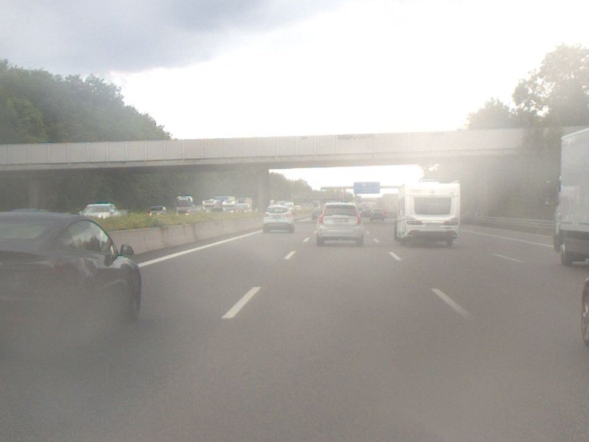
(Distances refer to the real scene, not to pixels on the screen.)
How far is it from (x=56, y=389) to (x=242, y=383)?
5.07 feet

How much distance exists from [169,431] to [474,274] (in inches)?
709

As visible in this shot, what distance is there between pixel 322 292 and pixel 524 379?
388 inches

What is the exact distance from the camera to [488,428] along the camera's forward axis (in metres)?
7.46

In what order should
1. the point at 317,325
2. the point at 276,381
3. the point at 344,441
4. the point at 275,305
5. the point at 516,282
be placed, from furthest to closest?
the point at 516,282, the point at 275,305, the point at 317,325, the point at 276,381, the point at 344,441

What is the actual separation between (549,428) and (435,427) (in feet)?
2.60

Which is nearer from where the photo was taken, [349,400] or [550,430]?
[550,430]

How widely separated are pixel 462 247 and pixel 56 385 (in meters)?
34.2

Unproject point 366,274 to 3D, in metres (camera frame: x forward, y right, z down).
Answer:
(24.68, 1.66, 1.17)

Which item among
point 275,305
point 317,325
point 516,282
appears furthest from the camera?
point 516,282

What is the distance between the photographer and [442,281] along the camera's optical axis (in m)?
22.4

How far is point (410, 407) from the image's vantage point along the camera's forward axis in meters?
8.23

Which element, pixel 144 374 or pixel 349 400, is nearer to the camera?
pixel 349 400

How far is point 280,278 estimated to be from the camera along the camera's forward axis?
76.4ft

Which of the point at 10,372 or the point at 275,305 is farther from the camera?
the point at 275,305

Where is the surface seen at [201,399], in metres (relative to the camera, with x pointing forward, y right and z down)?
(8.60, -0.73, 1.34)

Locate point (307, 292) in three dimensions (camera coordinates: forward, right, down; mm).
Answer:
(19365, 235, 1219)

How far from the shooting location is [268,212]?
6557 centimetres

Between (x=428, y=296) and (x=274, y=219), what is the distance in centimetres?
4707

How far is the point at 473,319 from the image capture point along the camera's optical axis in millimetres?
14930

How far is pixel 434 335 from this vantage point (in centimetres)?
1295

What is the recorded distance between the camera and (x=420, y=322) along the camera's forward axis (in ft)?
47.1

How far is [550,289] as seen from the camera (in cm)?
2021
